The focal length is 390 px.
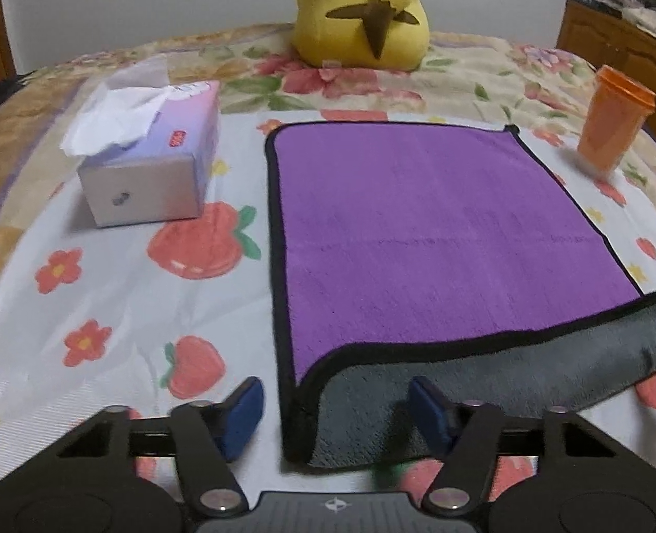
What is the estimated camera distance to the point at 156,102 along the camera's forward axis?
0.920 ft

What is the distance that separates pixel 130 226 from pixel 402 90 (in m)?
0.45

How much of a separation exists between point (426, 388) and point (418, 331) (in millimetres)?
91

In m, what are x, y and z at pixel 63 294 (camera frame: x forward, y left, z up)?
(0.218, 0.181, -0.015)

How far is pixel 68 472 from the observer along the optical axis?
56 millimetres

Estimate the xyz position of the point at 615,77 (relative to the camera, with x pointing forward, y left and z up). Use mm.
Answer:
(303, -316, 220)

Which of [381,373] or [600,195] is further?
[600,195]

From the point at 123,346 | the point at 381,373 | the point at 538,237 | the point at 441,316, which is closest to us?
the point at 381,373

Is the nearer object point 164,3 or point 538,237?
point 538,237

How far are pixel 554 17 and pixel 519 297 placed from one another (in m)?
1.97

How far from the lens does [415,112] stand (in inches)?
19.17

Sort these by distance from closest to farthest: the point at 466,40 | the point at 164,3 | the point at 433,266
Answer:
the point at 433,266
the point at 466,40
the point at 164,3

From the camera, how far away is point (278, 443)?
0.546 feet

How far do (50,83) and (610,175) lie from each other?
0.90 metres

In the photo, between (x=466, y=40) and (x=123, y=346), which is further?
(x=466, y=40)

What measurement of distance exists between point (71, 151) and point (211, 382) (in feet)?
0.60

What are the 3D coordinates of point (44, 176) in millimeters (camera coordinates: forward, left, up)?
(337, 315, 107)

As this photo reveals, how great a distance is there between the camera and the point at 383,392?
166 mm

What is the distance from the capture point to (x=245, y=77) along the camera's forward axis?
55.7 cm

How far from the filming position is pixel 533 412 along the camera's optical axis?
16.5 centimetres

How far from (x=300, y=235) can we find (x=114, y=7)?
161.6cm

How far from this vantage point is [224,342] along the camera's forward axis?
20.4 cm

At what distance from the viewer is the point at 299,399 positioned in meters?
0.15
